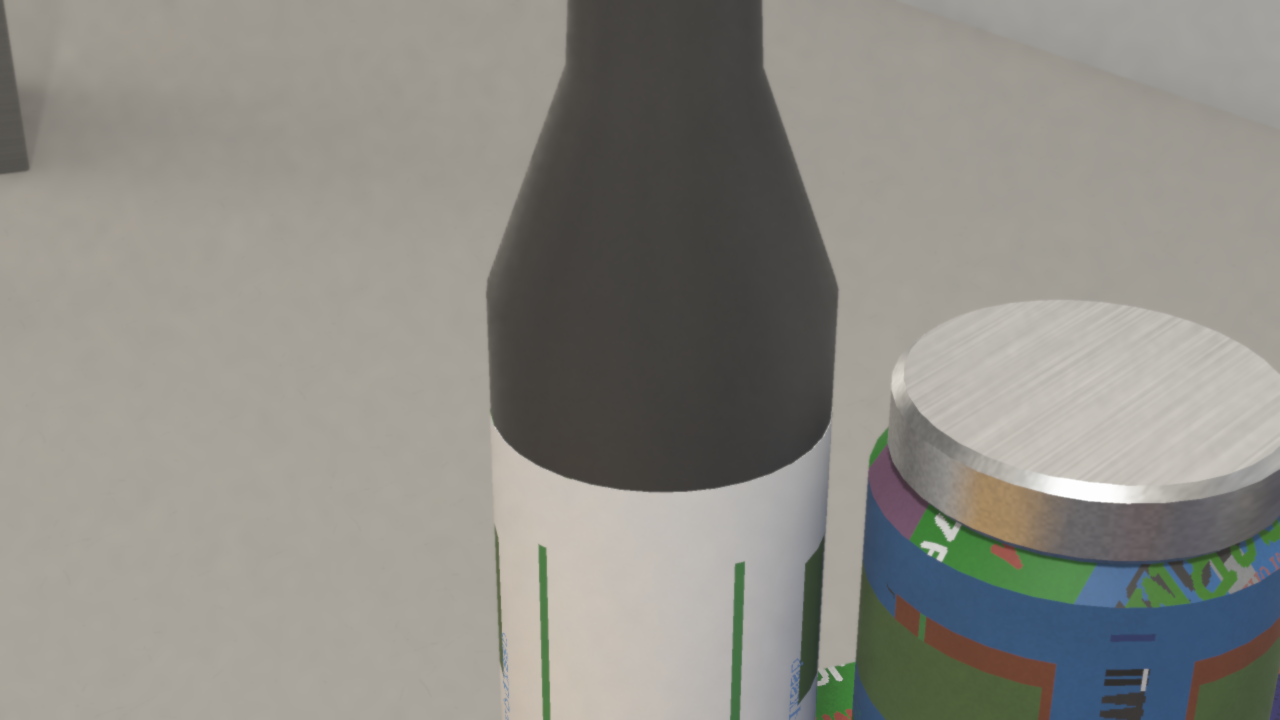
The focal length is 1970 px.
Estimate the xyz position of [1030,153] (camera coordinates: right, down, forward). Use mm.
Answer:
(599, -317, 3015)

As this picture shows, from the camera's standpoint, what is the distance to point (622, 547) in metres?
0.326

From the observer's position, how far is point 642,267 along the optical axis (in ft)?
1.007

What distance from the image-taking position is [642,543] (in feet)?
1.065

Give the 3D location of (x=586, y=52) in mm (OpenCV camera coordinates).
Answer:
(-8, -48, 306)

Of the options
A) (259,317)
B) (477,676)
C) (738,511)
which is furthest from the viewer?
(259,317)

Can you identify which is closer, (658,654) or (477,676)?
(658,654)

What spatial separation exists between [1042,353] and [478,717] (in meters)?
1.506

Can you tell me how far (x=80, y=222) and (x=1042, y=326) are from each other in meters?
2.574

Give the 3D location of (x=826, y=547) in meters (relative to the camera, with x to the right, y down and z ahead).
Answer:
(0.195, 0.196, 2.054)

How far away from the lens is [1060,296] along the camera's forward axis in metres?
2.578

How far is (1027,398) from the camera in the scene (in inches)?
13.30

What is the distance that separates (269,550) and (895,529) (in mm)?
1769

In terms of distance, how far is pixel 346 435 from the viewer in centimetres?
225.6

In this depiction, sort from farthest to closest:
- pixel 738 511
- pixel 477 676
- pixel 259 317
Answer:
pixel 259 317
pixel 477 676
pixel 738 511

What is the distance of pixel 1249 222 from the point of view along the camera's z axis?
9.150 feet

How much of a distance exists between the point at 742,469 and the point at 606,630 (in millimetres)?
38

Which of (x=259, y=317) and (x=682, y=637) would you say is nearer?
(x=682, y=637)

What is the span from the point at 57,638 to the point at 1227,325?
1477 mm

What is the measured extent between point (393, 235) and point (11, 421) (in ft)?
2.128

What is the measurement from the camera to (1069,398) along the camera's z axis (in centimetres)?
33.8

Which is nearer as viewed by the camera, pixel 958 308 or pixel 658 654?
pixel 658 654

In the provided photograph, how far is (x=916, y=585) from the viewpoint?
13.25 inches
